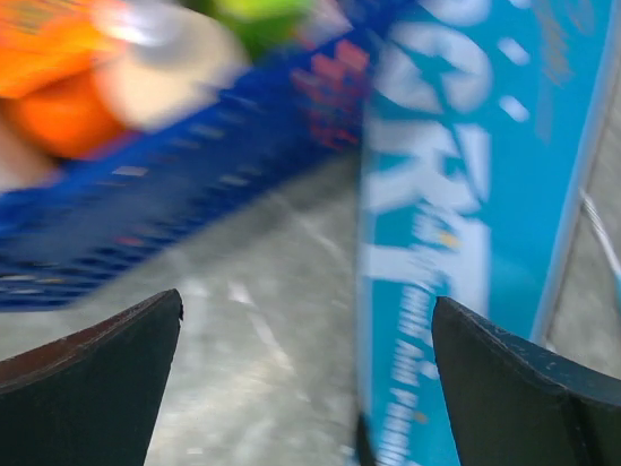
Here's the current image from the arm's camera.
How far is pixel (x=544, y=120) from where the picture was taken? around 0.394 m
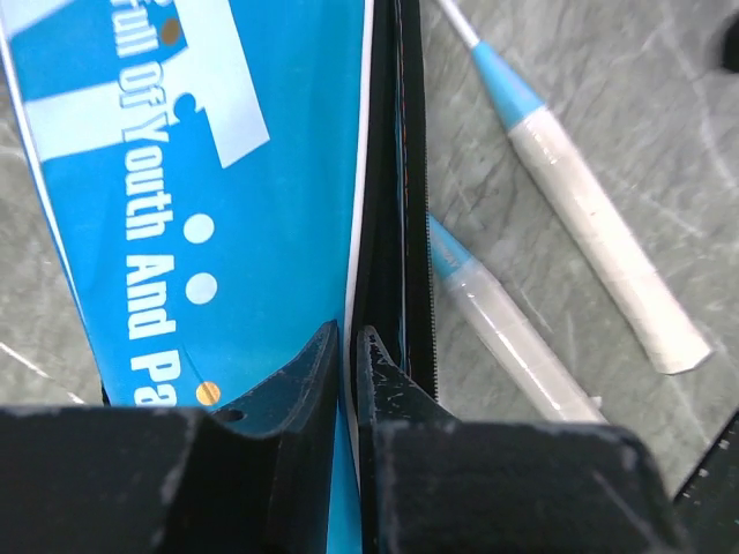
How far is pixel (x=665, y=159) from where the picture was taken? around 0.263 m
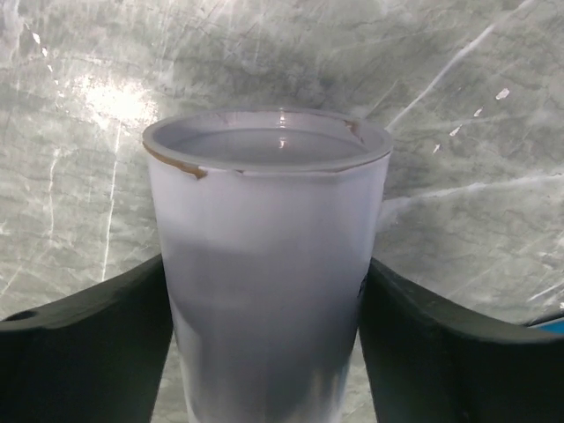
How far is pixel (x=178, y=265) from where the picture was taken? around 0.094 m
